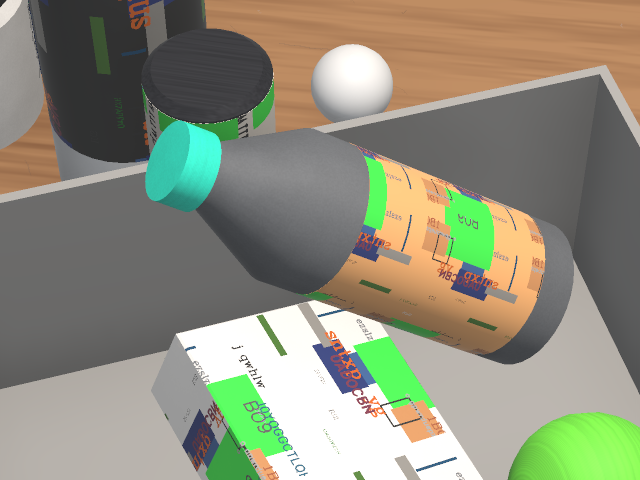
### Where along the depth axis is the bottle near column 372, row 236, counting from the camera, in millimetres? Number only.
651

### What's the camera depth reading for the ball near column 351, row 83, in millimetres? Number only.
858

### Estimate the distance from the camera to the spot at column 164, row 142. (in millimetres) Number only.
647

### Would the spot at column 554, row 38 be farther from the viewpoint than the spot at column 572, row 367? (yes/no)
Yes

